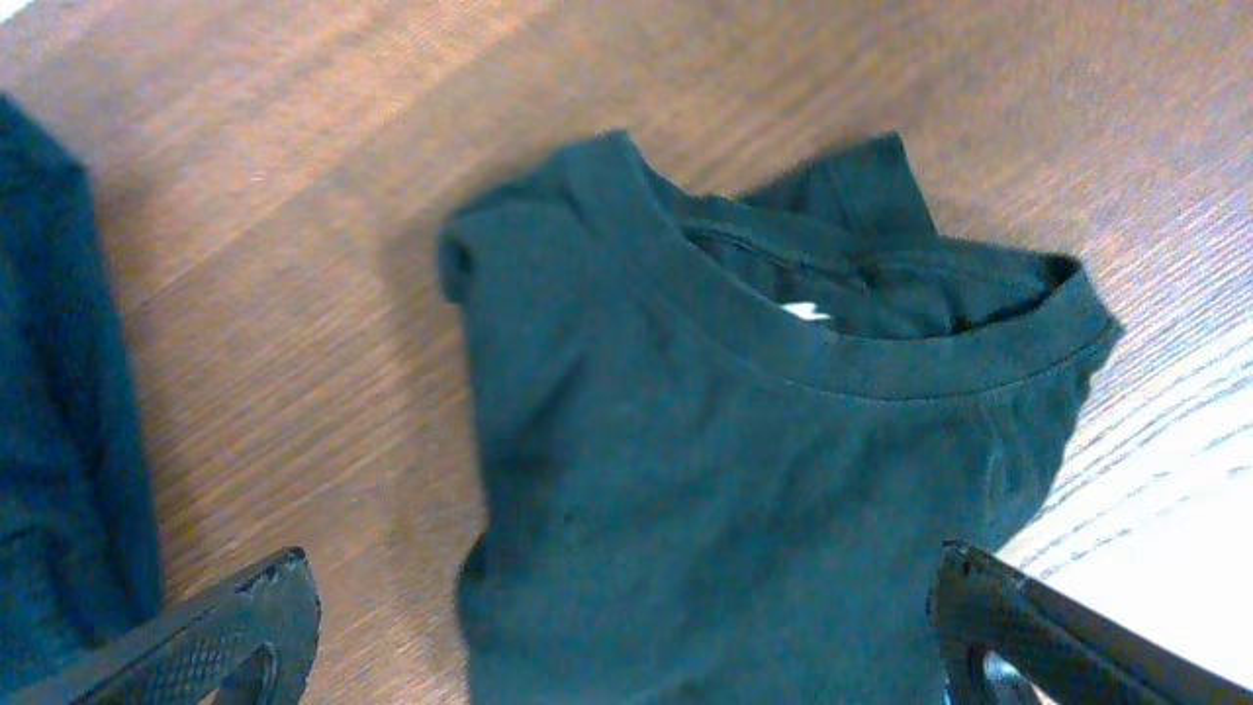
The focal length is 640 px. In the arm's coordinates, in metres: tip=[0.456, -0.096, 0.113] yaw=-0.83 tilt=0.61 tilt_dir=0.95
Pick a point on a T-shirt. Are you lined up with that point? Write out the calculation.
T-shirt: pixel (780, 373)
Spot straight below the gripper: (668, 515)
Gap right in the picture ≈ 0.031 m
Gap up in the picture ≈ 0.040 m
Picture right, in the arm's axes = (cos(yaw), sin(yaw)) = (cos(-0.83), sin(-0.83)) = (0.675, -0.738)
Picture up, in the arm's axes = (-sin(yaw), cos(yaw)) = (0.738, 0.675)
Move = gap right × picture right + gap up × picture up = 0.031 × (0.675, -0.738) + 0.040 × (0.738, 0.675) = (0.050, 0.004) m
New position = tip + move = (0.456, -0.096) + (0.050, 0.004) = (0.506, -0.092) m
Length of the move = √(0.050² + 0.004²) = 0.050 m
Lined up (within 0.02 m)? 0.050 ≥ 0.02, so no
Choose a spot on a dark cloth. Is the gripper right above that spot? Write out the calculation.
Dark cloth: pixel (81, 570)
Spot straight below the gripper: (668, 515)
Gap right in the picture ≈ -0.182 m
Gap up in the picture ≈ -0.022 m
Picture right, in the arm's axes = (cos(yaw), sin(yaw)) = (cos(-0.83), sin(-0.83)) = (0.675, -0.738)
Picture up, in the arm's axes = (-sin(yaw), cos(yaw)) = (0.738, 0.675)
Move = gap right × picture right + gap up × picture up = -0.182 × (0.675, -0.738) + (-0.022) × (0.738, 0.675) = (-0.139, 0.119) m
New position = tip + move = (0.456, -0.096) + (-0.139, 0.119) = (0.317, 0.023) m
Length of the move = √((-0.139)² + 0.119²) = 0.183 m
Lined up (within 0.02 m)? 0.183 ≥ 0.02, so no
